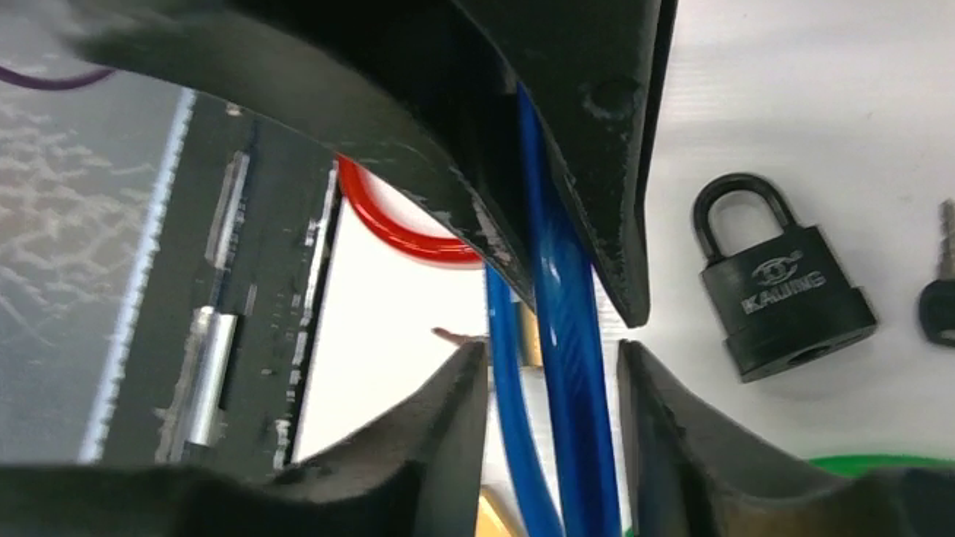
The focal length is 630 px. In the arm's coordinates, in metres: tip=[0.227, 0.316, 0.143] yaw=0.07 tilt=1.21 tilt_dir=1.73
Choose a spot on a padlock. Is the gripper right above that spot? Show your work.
Padlock: at (793, 310)
Where the gripper would land: (553, 353)
Error right in the image ≈ 0.068 m
Error up in the image ≈ 0.034 m
Image right, in the arm's axes = (cos(yaw), sin(yaw)) = (cos(0.07), sin(0.07)) = (0.998, 0.070)
Image up, in the arm's axes = (-sin(yaw), cos(yaw)) = (-0.070, 0.998)
Move = error right * image right + error up * image up = 0.068 * (0.998, 0.070) + 0.034 * (-0.070, 0.998) = (0.065, 0.039) m
Target = tip + move = (0.227, 0.316) + (0.065, 0.039) = (0.292, 0.355) m
Length of the move = sqrt(0.065^2 + 0.039^2) = 0.076 m
Lined up (within 0.02 m)? 0.076 >= 0.02, so no
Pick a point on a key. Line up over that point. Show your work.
Key: at (952, 305)
Where the gripper would land: (553, 353)
Error right in the image ≈ 0.131 m
Error up in the image ≈ 0.038 m
Image right, in the arm's axes = (cos(yaw), sin(yaw)) = (cos(0.07), sin(0.07)) = (0.998, 0.070)
Image up, in the arm's axes = (-sin(yaw), cos(yaw)) = (-0.070, 0.998)
Move = error right * image right + error up * image up = 0.131 * (0.998, 0.070) + 0.038 * (-0.070, 0.998) = (0.128, 0.047) m
Target = tip + move = (0.227, 0.316) + (0.128, 0.047) = (0.355, 0.363) m
Length of the move = sqrt(0.128^2 + 0.047^2) = 0.136 m
Already lined up (within 0.02 m)? 0.136 >= 0.02, so no
